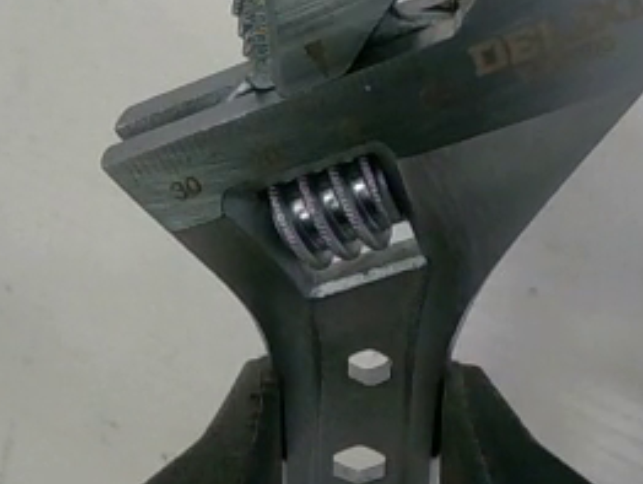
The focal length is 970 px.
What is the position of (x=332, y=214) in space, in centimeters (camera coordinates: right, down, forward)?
(0.1, -0.3, 11.8)

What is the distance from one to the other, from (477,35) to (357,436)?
0.063 m

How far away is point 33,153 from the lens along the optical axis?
0.310m

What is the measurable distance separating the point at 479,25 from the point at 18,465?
0.875 feet

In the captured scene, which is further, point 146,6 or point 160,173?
point 146,6

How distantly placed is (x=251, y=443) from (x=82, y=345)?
209 mm

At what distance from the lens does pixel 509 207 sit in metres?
0.119

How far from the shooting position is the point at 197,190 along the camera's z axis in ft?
0.378

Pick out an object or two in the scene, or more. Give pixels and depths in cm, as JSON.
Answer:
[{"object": "wrench", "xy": [398, 111], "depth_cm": 10.8}]

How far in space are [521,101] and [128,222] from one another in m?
0.204

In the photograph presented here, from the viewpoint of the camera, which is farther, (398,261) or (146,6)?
(146,6)

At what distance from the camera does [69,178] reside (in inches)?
11.99

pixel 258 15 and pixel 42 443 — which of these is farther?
pixel 42 443

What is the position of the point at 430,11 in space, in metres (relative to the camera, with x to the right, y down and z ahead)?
(0.012, -0.025, 0.106)

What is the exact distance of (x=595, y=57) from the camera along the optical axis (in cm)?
10.5

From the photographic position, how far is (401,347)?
0.131 m

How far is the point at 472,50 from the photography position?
0.342 ft

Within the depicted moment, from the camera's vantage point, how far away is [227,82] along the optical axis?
0.372 ft
